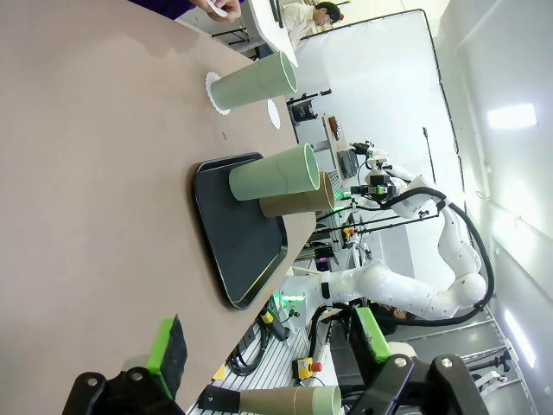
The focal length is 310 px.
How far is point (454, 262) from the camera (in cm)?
95.6
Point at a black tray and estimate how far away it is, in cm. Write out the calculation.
Location: (246, 242)
Edge pixels: (220, 159), (262, 286)
Apparent span = √((262 − 220)² + (286 − 159)²) = 134 px
True span ≈ 26.2 cm
Distance from the camera = focal length × true span / apparent span = 310 × 26.2 / 134 = 60.6 cm
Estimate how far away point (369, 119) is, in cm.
327.6
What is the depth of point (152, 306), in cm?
35.0
